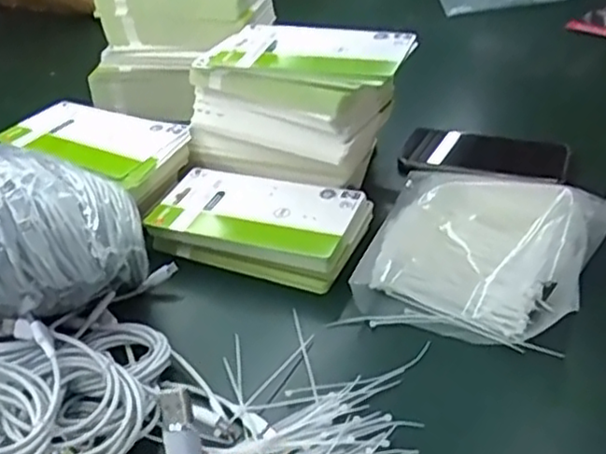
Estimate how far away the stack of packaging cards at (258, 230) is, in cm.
65.1
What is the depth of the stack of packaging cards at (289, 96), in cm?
70.8
